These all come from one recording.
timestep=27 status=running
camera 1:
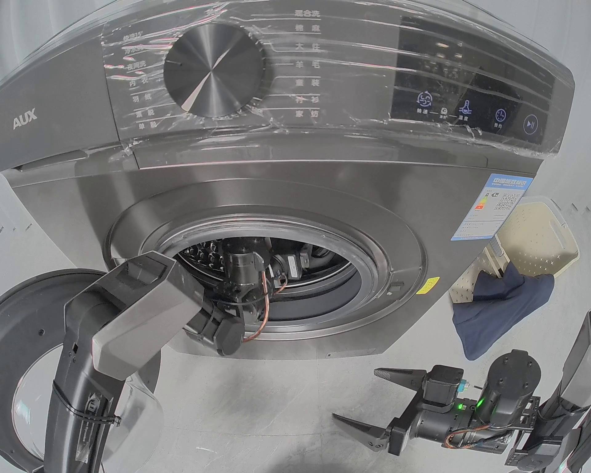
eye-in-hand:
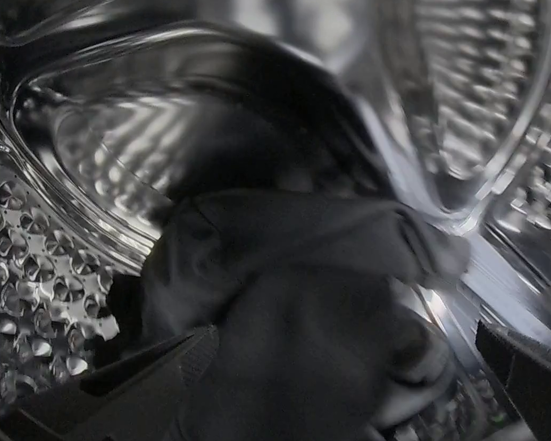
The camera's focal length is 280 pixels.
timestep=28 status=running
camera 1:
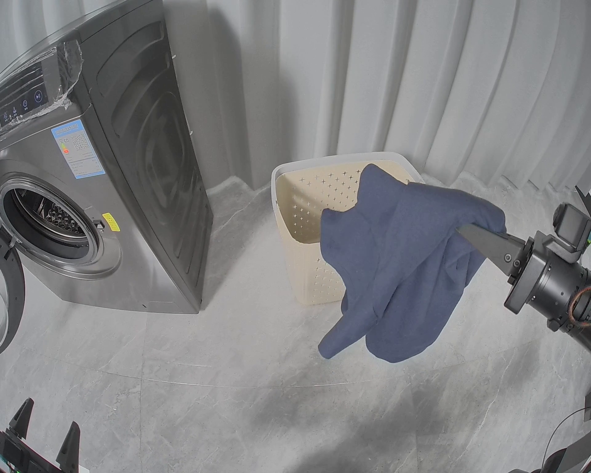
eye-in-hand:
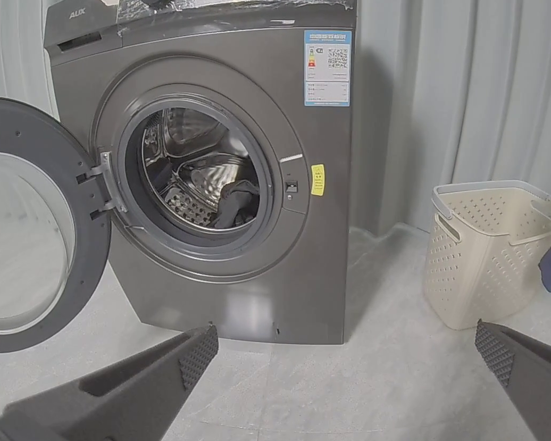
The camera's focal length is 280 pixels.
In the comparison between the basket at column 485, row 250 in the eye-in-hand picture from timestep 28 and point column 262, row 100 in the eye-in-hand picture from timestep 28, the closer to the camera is point column 262, row 100 in the eye-in-hand picture from timestep 28.
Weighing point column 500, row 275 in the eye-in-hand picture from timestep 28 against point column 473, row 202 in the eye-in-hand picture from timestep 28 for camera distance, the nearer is point column 500, row 275 in the eye-in-hand picture from timestep 28.
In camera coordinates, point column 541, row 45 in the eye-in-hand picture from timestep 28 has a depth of 22 in.
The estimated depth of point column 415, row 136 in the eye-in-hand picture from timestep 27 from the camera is 7 in.
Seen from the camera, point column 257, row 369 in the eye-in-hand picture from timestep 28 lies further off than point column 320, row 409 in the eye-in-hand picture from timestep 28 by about 4 in.
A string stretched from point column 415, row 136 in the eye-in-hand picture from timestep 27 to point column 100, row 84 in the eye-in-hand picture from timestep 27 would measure 9 in.
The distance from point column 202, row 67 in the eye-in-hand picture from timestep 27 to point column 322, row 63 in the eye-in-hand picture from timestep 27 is 3 in.
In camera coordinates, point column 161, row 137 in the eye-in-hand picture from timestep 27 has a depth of 8 in.
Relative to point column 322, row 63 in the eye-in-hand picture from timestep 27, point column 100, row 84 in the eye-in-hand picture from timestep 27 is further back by 1 in.
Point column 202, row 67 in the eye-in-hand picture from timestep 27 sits 6 in from the camera.
